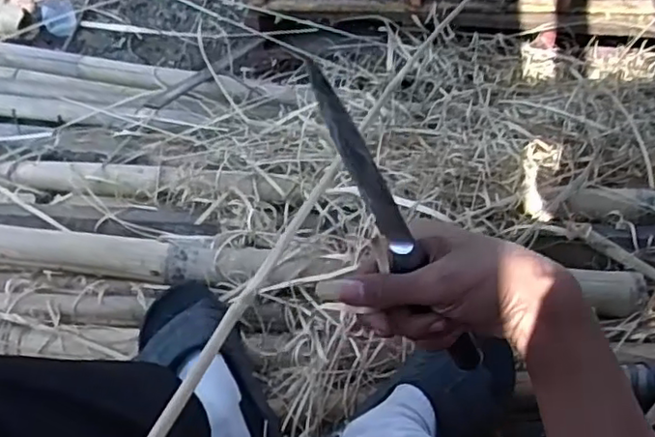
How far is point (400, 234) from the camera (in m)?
0.35
